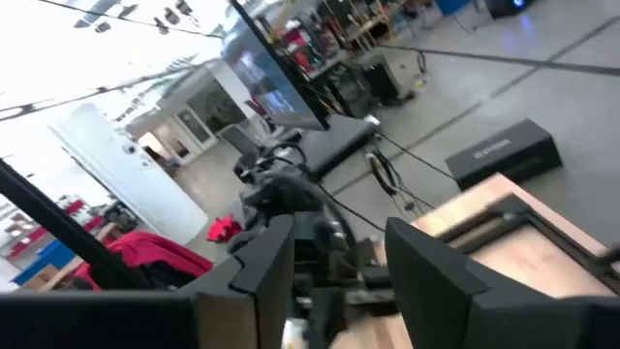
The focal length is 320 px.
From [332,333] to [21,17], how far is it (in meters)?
3.939

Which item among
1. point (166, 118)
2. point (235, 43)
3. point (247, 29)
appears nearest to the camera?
point (247, 29)

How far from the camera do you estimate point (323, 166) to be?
110.0 cm

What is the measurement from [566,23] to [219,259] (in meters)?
3.732

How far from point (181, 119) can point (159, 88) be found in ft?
1.733

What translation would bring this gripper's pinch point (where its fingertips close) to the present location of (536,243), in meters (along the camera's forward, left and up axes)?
(0.445, -0.391, -0.102)

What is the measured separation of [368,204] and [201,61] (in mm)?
3566

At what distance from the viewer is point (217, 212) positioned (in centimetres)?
434.0

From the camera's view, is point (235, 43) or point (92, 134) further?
point (92, 134)

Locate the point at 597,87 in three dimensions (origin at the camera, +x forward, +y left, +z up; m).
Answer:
(2.058, -1.891, 0.581)

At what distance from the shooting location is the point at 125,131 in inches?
161.49

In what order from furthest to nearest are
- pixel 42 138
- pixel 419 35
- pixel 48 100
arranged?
pixel 419 35 > pixel 42 138 > pixel 48 100

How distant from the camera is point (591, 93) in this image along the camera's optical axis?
2.049 meters

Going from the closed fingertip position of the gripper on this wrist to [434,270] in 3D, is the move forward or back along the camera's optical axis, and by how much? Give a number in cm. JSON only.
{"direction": "back", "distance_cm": 3.9}

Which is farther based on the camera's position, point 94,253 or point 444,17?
point 444,17

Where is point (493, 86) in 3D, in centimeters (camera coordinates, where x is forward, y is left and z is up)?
(288.6, -169.2, 82.2)

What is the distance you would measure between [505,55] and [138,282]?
3.794 m

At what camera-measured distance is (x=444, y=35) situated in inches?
197.36

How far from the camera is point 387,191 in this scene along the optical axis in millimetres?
1618

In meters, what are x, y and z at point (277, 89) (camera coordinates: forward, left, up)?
(1.025, 0.107, 0.281)

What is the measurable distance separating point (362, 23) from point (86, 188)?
4.709m

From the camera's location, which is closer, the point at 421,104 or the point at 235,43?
the point at 235,43

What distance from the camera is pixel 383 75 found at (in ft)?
12.741

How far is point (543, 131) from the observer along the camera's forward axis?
169.8cm

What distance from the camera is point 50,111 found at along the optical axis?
11.519ft

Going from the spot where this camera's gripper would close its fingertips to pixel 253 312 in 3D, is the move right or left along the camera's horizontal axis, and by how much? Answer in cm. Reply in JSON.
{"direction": "left", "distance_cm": 2.1}

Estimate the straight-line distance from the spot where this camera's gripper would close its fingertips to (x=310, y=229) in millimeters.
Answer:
192
